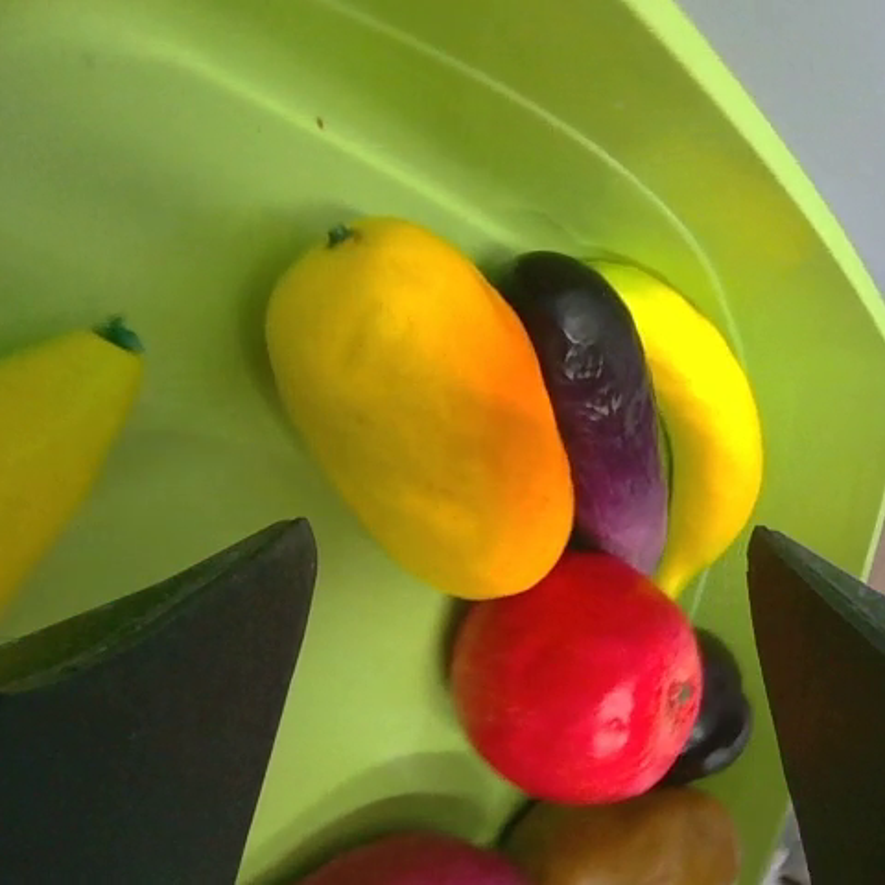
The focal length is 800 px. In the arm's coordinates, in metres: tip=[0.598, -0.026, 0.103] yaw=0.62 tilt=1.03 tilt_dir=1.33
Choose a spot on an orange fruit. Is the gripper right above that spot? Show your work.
Orange fruit: pixel (410, 386)
Spot straight below the gripper: (392, 494)
Error right in the image ≈ 0.002 m
Error up in the image ≈ 0.025 m
Image right, in the arm's axes = (cos(yaw), sin(yaw)) = (cos(0.62), sin(0.62)) = (0.814, 0.581)
Image up, in the arm's axes = (-sin(yaw), cos(yaw)) = (-0.581, 0.814)
Move = error right × image right + error up × image up = 0.002 × (0.814, 0.581) + 0.025 × (-0.581, 0.814) = (-0.013, 0.022) m
Goal = tip + move = (0.598, -0.026) + (-0.013, 0.022) = (0.585, -0.004) m
Distance to move = √((-0.013)² + 0.022²) = 0.026 m
Lined up (within 0.02 m)? 0.026 ≥ 0.02, so no
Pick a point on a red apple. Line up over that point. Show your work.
Red apple: pixel (574, 673)
Spot straight below the gripper: (392, 494)
Error right in the image ≈ 0.054 m
Error up in the image ≈ -0.068 m
Image right, in the arm's axes = (cos(yaw), sin(yaw)) = (cos(0.62), sin(0.62)) = (0.814, 0.581)
Image up, in the arm's axes = (-sin(yaw), cos(yaw)) = (-0.581, 0.814)
Move = error right × image right + error up × image up = 0.054 × (0.814, 0.581) + (-0.068) × (-0.581, 0.814) = (0.083, -0.024) m
Goal = tip + move = (0.598, -0.026) + (0.083, -0.024) = (0.681, -0.050) m
Distance to move = √(0.083² + (-0.024)²) = 0.086 m
Already lined up (within 0.02 m)? 0.086 ≥ 0.02, so no
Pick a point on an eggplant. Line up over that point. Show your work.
Eggplant: pixel (596, 397)
Spot straight below the gripper: (392, 494)
Error right in the image ≈ 0.069 m
Error up in the image ≈ 0.010 m
Image right, in the arm's axes = (cos(yaw), sin(yaw)) = (cos(0.62), sin(0.62)) = (0.814, 0.581)
Image up, in the arm's axes = (-sin(yaw), cos(yaw)) = (-0.581, 0.814)
Move = error right × image right + error up × image up = 0.069 × (0.814, 0.581) + 0.010 × (-0.581, 0.814) = (0.050, 0.048) m
Goal = tip + move = (0.598, -0.026) + (0.050, 0.048) = (0.648, 0.022) m
Distance to move = √(0.050² + 0.048²) = 0.069 m
Already lined up (within 0.02 m)? 0.069 ≥ 0.02, so no
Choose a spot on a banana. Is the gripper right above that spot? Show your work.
Banana: pixel (714, 436)
Spot straight below the gripper: (392, 494)
Error right in the image ≈ 0.141 m
Error up in the image ≈ -0.017 m (as if seen from straight overhead; perspective puts the point's pixel above the landing spot)
Image right, in the arm's axes = (cos(yaw), sin(yaw)) = (cos(0.62), sin(0.62)) = (0.814, 0.581)
Image up, in the arm's axes = (-sin(yaw), cos(yaw)) = (-0.581, 0.814)
Move = error right × image right + error up × image up = 0.141 × (0.814, 0.581) + (-0.017) × (-0.581, 0.814) = (0.125, 0.068) m
Goal = tip + move = (0.598, -0.026) + (0.125, 0.068) = (0.723, 0.042) m
Distance to move = √(0.125² + 0.068²) = 0.142 m
Lined up (within 0.02 m)? 0.142 ≥ 0.02, so no
